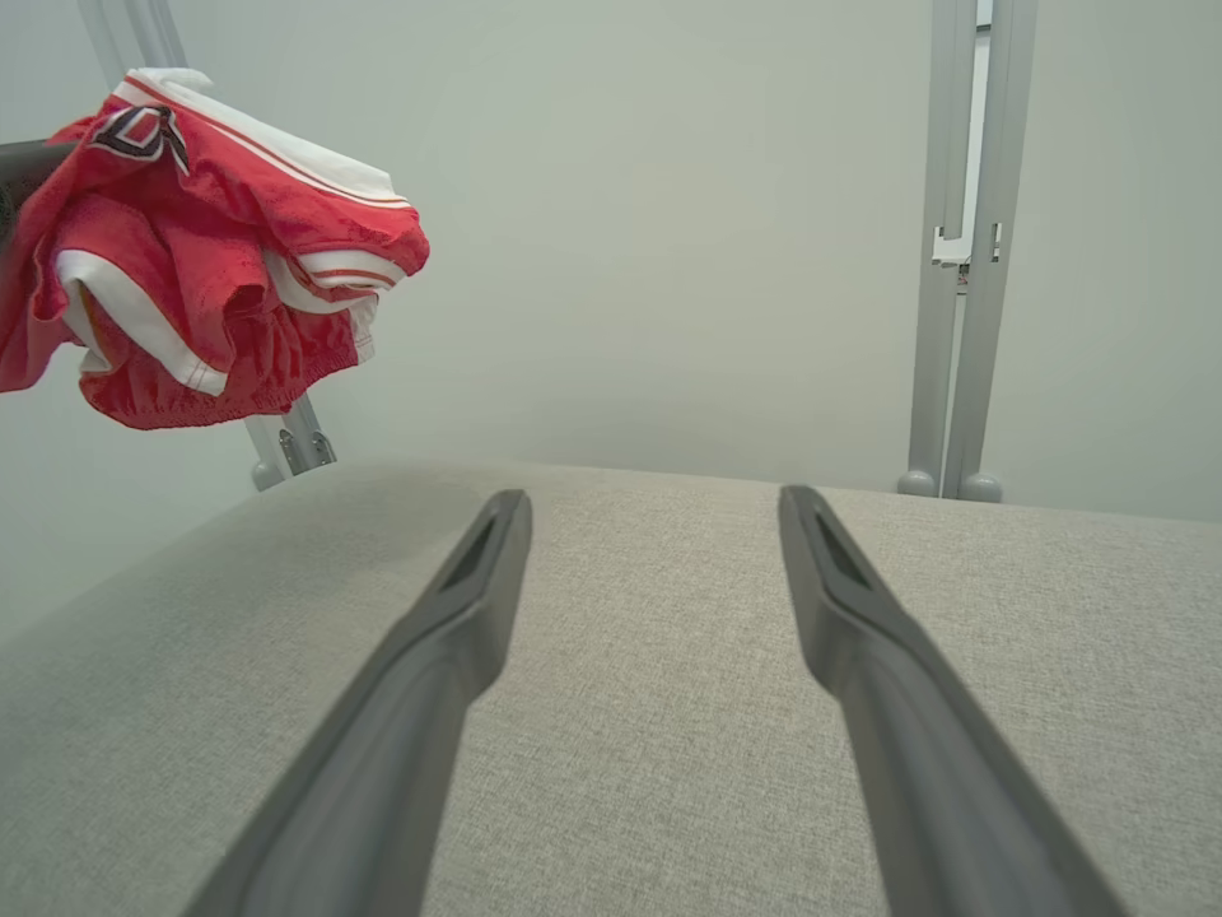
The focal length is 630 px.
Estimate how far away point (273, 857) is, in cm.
5.4
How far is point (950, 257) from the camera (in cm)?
61.2
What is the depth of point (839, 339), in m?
0.687
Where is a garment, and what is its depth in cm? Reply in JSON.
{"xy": [210, 246], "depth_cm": 32.6}
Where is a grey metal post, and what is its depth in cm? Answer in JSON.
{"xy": [149, 36], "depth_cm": 80.2}
